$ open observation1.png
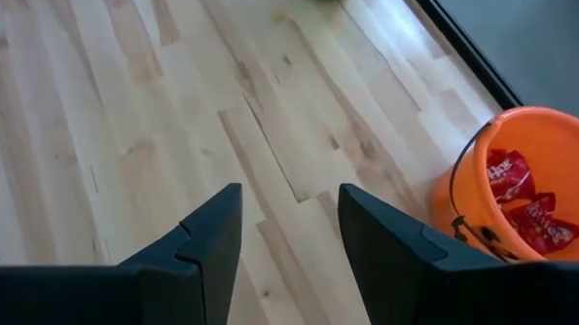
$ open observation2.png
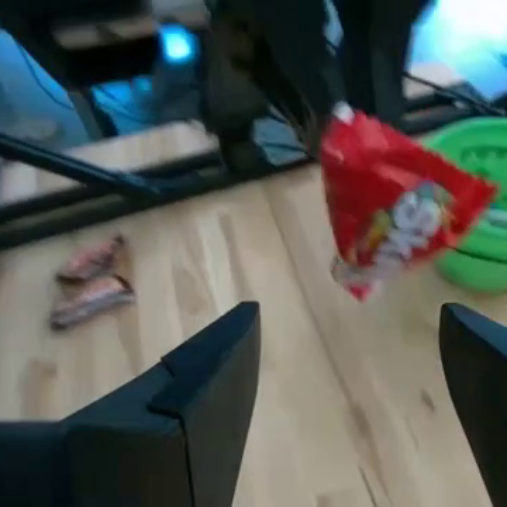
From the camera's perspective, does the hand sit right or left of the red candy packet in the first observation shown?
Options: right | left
left
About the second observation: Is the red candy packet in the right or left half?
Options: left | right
right
